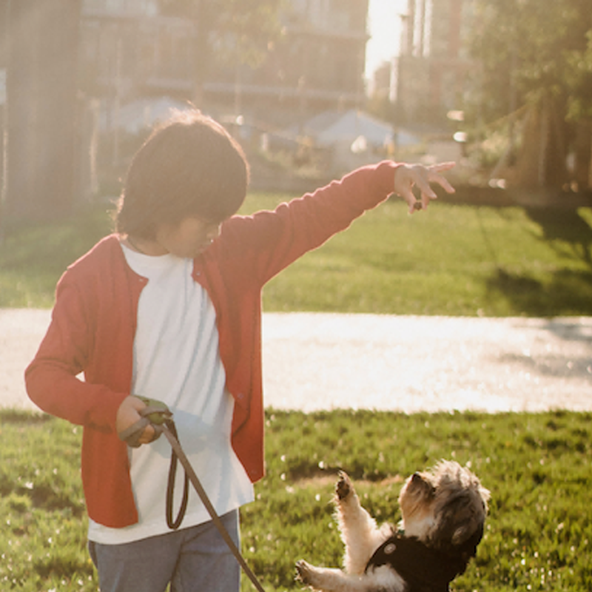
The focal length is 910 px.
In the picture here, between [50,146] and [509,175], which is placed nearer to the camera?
[50,146]

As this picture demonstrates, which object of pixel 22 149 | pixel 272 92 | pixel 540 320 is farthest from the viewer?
pixel 272 92

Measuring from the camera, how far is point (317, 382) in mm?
7535

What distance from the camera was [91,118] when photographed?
21078 millimetres

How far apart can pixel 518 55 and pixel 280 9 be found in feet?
44.1

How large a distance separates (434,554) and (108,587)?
95 cm

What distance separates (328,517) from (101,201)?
17.7 metres

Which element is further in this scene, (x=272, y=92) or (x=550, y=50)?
(x=272, y=92)

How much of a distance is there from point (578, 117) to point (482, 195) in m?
5.15

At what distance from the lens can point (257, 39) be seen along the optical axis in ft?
115

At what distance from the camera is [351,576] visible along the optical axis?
2947mm

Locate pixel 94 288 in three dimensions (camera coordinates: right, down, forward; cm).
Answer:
(-52, -2, 234)

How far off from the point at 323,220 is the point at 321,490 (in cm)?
256

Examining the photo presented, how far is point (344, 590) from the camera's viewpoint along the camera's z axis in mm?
2859

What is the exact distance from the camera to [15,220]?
16.3 meters

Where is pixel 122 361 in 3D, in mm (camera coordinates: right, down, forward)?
(-453, 171, 2363)

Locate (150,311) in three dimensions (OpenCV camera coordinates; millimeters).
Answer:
(-388, 40, 2414)

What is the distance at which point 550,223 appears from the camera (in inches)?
901

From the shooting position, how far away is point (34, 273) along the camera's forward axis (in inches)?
466

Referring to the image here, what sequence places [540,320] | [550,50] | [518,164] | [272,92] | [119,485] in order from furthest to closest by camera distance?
[272,92]
[518,164]
[550,50]
[540,320]
[119,485]

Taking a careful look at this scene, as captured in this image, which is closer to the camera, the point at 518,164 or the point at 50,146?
the point at 50,146

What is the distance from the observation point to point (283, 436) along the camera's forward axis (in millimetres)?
5859

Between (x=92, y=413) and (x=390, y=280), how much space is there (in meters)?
11.0
